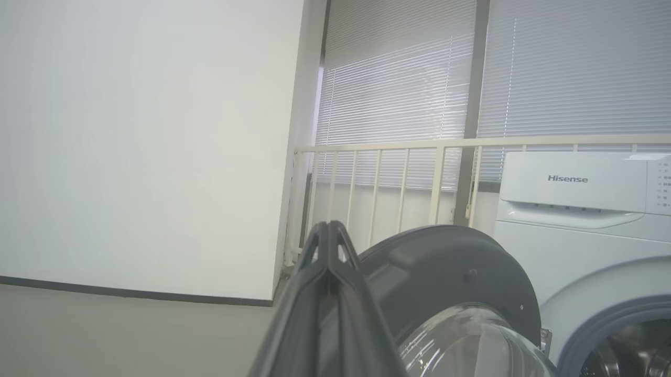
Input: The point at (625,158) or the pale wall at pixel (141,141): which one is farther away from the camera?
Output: The pale wall at pixel (141,141) is further away.
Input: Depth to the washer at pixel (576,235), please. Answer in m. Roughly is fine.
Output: The depth is 0.38 m.
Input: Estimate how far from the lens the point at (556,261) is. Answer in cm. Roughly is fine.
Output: Looks like 39 cm.
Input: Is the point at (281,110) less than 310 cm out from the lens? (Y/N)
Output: Y
